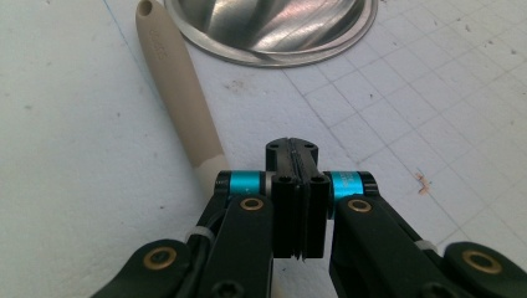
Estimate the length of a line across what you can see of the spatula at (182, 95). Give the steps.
Actual size ≈ 2.1 cm
Edge pixels: (163, 103), (201, 88)
Size in pixels = sqrt((201 - 163)^2 + (103 - 88)^2) = 41 px
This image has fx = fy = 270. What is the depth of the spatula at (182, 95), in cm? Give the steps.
Depth = focal length * actual size / size in pixels = 270 * 2.1 / 41 = 13.8 cm
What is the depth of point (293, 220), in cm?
7.6
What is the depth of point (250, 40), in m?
0.161
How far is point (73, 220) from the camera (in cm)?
11.8
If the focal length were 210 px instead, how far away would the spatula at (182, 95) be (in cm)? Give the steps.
Depth = focal length * actual size / size in pixels = 210 * 2.1 / 41 = 10.8 cm
